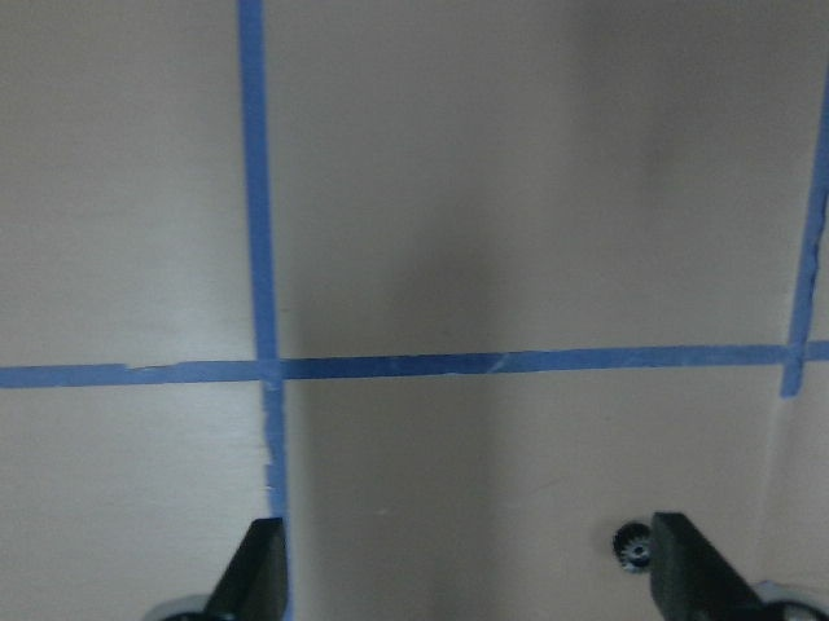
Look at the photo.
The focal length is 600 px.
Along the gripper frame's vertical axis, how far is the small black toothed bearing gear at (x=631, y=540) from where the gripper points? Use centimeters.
It's 7.1 cm down in the gripper's frame.
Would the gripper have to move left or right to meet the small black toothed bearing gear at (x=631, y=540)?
Hmm, right.
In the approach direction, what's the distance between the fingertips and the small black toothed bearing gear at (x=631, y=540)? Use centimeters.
13.1 cm ahead.
